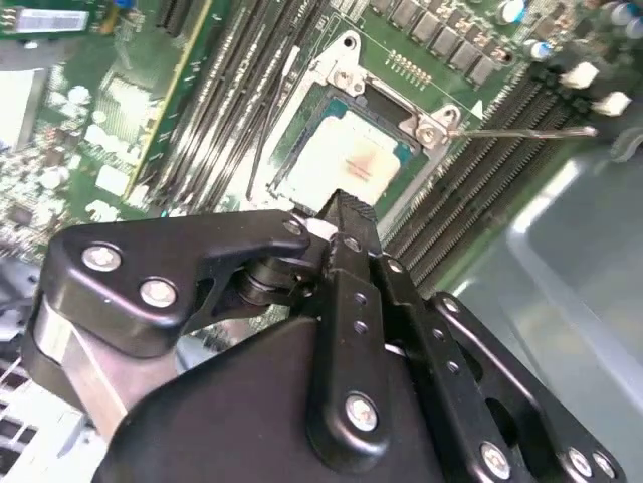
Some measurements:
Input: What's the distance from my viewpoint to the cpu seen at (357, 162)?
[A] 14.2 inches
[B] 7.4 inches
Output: B
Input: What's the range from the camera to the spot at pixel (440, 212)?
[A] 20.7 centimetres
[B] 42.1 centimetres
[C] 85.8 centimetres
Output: A
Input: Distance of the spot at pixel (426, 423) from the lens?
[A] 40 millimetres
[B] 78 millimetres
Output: B
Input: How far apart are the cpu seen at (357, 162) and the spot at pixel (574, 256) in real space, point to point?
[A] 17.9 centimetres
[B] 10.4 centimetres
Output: B
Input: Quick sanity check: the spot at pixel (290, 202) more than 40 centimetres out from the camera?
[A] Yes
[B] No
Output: B
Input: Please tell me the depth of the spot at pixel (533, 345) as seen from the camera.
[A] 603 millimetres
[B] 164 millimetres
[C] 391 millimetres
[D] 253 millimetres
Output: B
